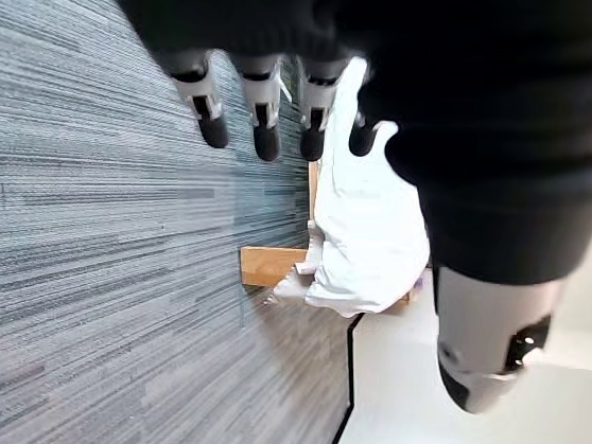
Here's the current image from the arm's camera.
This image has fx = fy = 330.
What depth does the camera see the point at (268, 430) at in cm?
=> The point at (268, 430) sits about 122.9 centimetres away.
Depth-wise, how much farther is the point at (151, 282) than the point at (75, 20) in cm?
=> It's 14.2 centimetres farther away.
At what distance from the camera does the point at (494, 235) appear in cm?
=> Roughly 9.3 centimetres from the viewpoint.
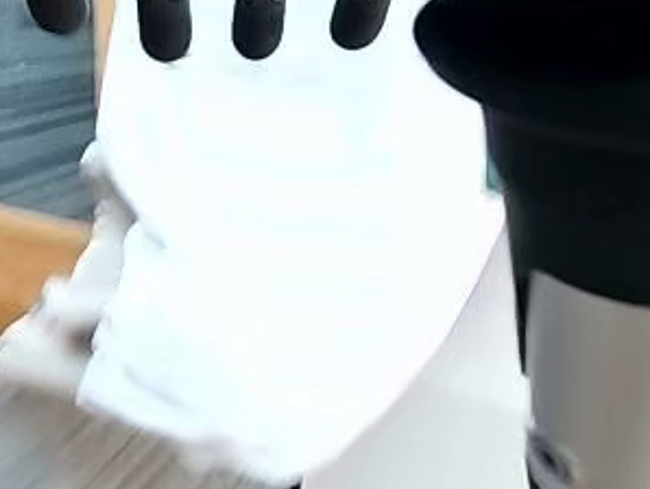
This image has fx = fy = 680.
What depth does the camera see the point at (35, 304) at in cm?
=> The point at (35, 304) sits about 64.0 centimetres away.
Depth-wise, how much farther is the point at (193, 365) than the point at (622, 149) in cm?
=> It's 44.0 centimetres farther away.
At what distance from the camera does the point at (284, 77) appear in cm?
=> Roughly 49.4 centimetres from the viewpoint.
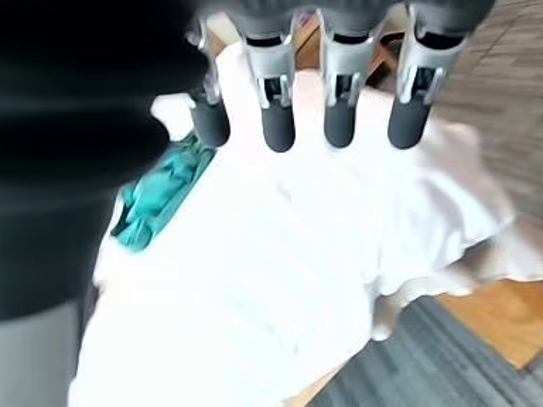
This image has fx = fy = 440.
What depth does the camera see the point at (195, 396) at in cm?
=> The point at (195, 396) sits about 60.6 centimetres away.
Depth-wise, how much farther is the point at (385, 361) than the point at (431, 84) in cm?
=> It's 76.6 centimetres farther away.
At what distance from the camera does the point at (255, 273) appear in cm?
=> Roughly 55.3 centimetres from the viewpoint.
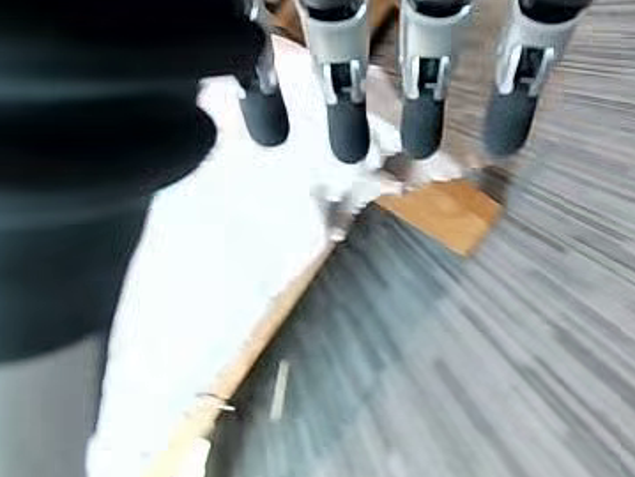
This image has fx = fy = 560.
What depth does the camera see the point at (558, 371) at in cm?
=> The point at (558, 371) sits about 75.3 centimetres away.
Depth-wise, how much farther is the point at (232, 189) than the point at (230, 60) in cm?
=> It's 84.2 centimetres farther away.
At what distance from the camera does the point at (211, 334) appear in cm?
=> Roughly 102.8 centimetres from the viewpoint.
